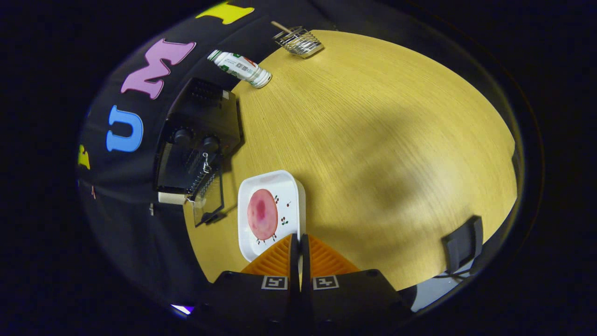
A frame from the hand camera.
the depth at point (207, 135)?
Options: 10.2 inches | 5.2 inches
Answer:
10.2 inches
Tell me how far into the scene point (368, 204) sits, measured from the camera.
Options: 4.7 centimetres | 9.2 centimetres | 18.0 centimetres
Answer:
18.0 centimetres
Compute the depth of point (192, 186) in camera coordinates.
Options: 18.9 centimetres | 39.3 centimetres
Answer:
39.3 centimetres
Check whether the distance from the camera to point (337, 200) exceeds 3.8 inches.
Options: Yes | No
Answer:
Yes
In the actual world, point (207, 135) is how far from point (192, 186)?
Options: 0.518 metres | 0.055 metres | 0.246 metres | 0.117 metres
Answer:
0.246 metres
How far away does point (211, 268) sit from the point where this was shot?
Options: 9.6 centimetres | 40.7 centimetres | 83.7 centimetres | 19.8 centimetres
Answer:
40.7 centimetres
